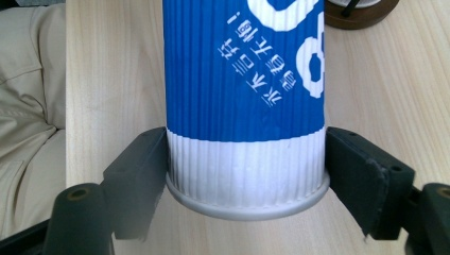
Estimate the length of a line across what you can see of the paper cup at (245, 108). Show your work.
True span: about 5.2 cm
Endpoints: (166, 110), (322, 107)
Apparent span = sqrt((322 - 166)^2 + (110 - 107)^2) = 156 px
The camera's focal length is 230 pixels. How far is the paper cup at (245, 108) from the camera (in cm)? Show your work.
Depth = focal length * true span / apparent span = 230 * 5.2 / 156 = 7.7 cm
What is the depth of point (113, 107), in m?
0.201
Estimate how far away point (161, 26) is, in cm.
22.3
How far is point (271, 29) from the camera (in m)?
0.063
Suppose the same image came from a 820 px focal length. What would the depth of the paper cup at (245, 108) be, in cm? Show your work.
Depth = focal length * true span / apparent span = 820 * 5.2 / 156 = 27.3 cm
